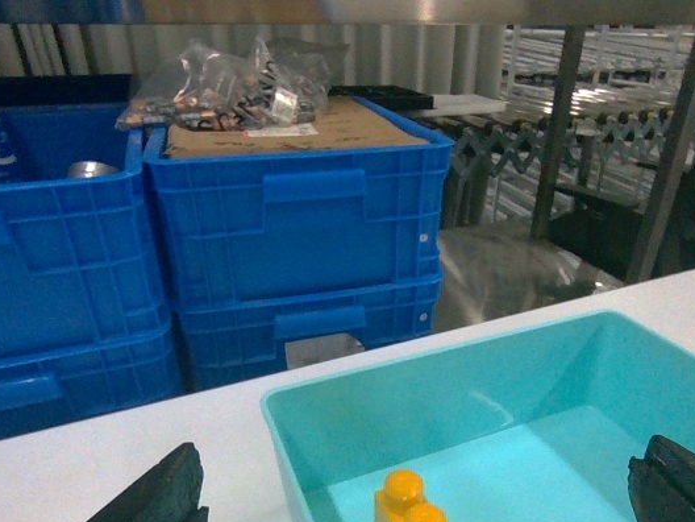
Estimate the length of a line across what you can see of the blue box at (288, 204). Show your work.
Actual span: about 30.3 cm
Opposite edges: (162, 222), (443, 184)
Apparent span = sqrt((443 - 162)^2 + (222 - 184)^2) = 284 px
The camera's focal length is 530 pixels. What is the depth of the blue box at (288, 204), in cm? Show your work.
Depth = focal length * actual span / apparent span = 530 * 30.3 / 284 = 56.5 cm
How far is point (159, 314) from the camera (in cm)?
53.4
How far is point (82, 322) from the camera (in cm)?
49.8
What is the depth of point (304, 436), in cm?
38.4
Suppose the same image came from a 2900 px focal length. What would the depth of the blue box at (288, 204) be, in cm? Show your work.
Depth = focal length * actual span / apparent span = 2900 * 30.3 / 284 = 309.4 cm
